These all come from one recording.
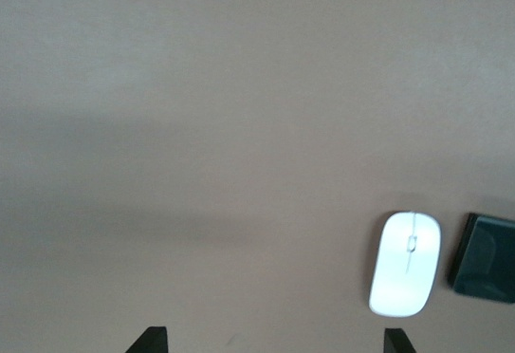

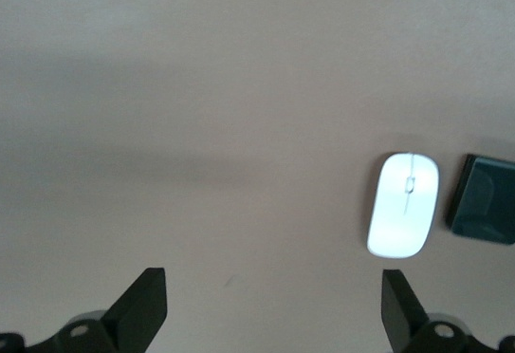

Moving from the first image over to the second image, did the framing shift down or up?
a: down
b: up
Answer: a
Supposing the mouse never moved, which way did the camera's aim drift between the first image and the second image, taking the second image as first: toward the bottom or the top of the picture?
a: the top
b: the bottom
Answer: a
